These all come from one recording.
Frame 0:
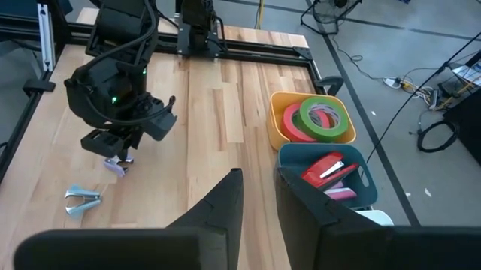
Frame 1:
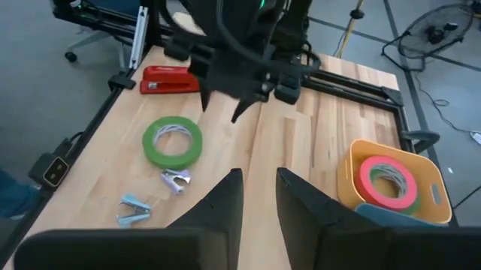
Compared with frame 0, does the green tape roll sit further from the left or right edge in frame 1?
right

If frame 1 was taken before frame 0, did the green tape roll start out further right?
no

